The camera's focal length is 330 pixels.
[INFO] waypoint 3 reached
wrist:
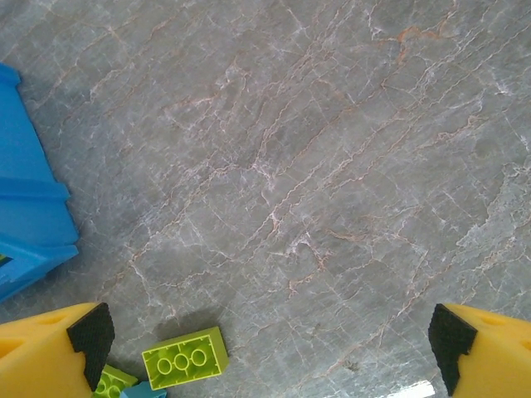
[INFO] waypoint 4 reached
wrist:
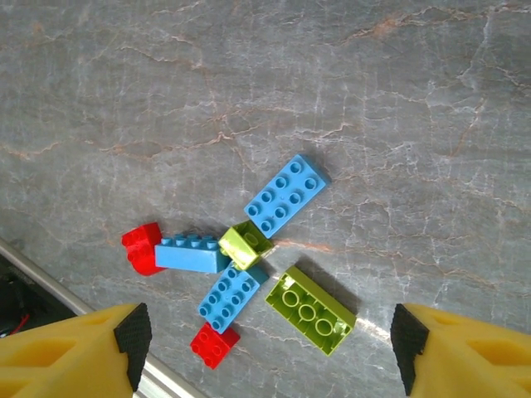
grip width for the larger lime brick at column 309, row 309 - 3.7 centimetres.
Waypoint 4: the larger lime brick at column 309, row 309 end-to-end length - 6.4 centimetres.
